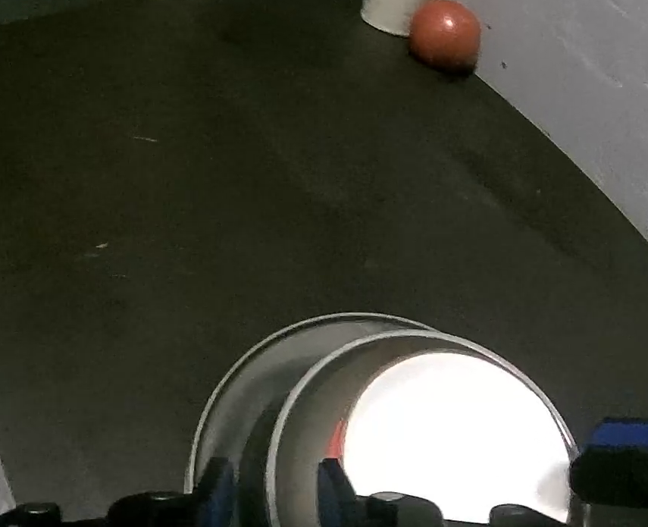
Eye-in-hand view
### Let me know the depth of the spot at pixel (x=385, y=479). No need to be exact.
In camera coordinates, the spot at pixel (x=385, y=479) has a depth of 16 cm.

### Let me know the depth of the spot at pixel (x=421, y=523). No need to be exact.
In camera coordinates, the spot at pixel (x=421, y=523) has a depth of 9 cm.

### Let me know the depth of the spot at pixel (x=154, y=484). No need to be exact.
In camera coordinates, the spot at pixel (x=154, y=484) has a depth of 22 cm.

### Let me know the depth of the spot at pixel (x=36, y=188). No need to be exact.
In camera coordinates, the spot at pixel (x=36, y=188) has a depth of 31 cm.

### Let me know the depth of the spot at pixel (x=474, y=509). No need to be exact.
In camera coordinates, the spot at pixel (x=474, y=509) has a depth of 16 cm.

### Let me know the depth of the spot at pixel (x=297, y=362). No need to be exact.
In camera coordinates, the spot at pixel (x=297, y=362) has a depth of 23 cm.

